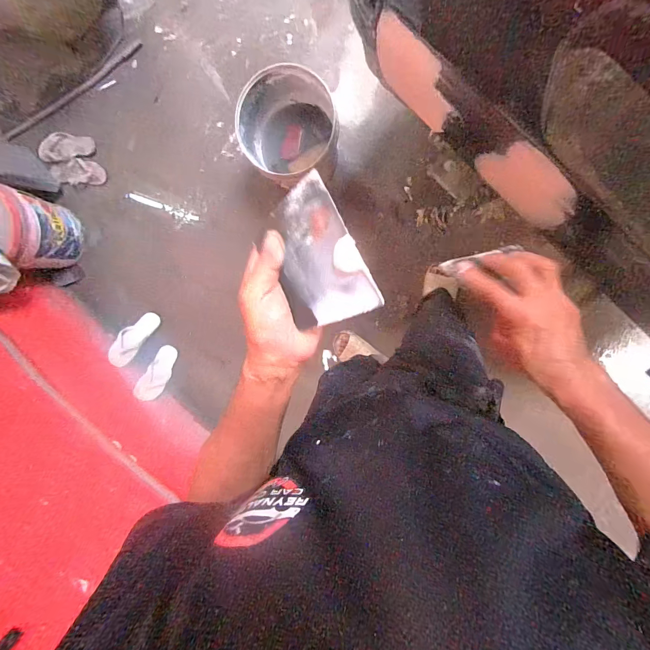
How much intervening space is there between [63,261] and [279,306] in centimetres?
140.8

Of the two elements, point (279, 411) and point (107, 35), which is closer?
point (279, 411)

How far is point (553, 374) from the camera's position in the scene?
0.340 m

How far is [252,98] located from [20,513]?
119.0cm

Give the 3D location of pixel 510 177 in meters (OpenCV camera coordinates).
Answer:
(0.612, -0.485, 1.152)

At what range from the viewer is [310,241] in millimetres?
305

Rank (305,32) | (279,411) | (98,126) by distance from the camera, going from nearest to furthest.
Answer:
1. (279,411)
2. (305,32)
3. (98,126)

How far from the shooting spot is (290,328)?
1.044 feet

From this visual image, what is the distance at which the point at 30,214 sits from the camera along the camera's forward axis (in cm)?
119.7

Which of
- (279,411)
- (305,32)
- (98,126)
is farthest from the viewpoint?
(98,126)

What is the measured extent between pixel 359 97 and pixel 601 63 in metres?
1.042

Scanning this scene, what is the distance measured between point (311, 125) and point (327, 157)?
0.225 meters

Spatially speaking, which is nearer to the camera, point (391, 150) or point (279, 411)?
point (279, 411)

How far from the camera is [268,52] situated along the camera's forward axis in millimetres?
1278

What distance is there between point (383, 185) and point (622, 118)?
3.119ft

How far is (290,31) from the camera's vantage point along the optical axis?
49.87 inches

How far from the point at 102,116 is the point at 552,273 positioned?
1717 mm

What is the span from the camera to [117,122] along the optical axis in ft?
4.597

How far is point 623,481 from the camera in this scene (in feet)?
1.053

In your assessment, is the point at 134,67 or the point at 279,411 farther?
the point at 134,67

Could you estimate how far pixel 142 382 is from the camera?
132.7 cm

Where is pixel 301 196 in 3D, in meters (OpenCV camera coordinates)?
(-0.020, -0.109, 0.297)

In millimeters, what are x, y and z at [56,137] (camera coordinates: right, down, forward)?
(-1092, -762, 1422)
